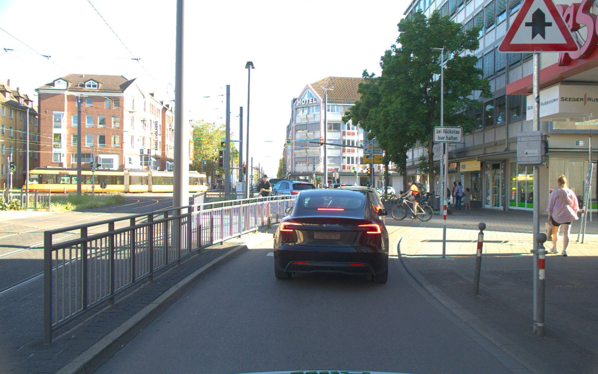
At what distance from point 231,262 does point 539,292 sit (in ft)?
17.5

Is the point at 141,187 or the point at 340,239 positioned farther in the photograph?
the point at 141,187

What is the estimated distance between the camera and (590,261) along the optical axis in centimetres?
985

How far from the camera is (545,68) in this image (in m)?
9.29

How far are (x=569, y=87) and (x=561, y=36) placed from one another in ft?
15.5

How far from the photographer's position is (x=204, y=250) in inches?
417

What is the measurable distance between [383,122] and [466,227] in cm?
1276

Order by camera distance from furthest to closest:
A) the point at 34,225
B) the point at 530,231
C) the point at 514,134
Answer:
the point at 514,134
the point at 530,231
the point at 34,225

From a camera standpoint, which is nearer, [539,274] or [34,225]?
[539,274]

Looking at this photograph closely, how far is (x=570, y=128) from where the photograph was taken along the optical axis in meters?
26.2

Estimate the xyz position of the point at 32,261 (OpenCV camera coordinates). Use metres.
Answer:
(-4.84, 1.32, 8.99)

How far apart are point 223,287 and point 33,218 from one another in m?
14.9

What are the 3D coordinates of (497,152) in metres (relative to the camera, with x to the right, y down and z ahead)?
(10.57, -1.63, 27.43)

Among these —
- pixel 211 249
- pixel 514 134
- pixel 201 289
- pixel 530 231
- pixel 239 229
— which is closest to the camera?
pixel 201 289

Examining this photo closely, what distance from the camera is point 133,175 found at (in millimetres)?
73477

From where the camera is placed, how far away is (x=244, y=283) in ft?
25.3

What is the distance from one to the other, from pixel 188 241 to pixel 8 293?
3.20 m

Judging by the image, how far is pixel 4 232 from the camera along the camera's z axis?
13.8 meters

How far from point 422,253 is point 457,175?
2997 cm

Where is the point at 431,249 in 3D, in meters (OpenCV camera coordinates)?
(2.99, 1.47, 11.78)

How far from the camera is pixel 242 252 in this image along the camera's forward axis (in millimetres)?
10998

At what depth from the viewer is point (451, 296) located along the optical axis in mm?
6939

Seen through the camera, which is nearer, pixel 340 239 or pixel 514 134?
pixel 340 239
